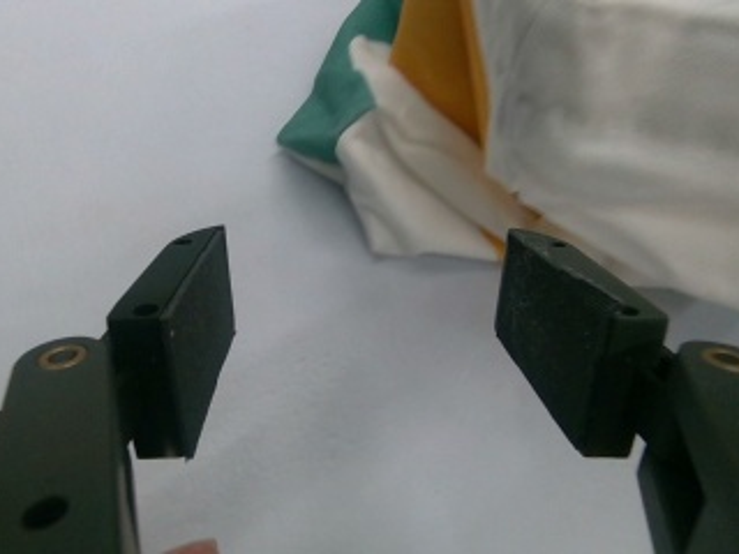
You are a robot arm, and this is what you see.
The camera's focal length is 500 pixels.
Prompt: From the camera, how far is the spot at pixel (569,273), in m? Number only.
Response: 0.091

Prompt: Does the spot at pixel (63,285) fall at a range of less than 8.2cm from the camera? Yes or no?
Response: no

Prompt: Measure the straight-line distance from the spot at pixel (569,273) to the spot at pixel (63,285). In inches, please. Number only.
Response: 6.2

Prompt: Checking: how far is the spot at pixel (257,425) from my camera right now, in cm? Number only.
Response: 15.4

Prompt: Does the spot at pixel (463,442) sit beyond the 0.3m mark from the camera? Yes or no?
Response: no

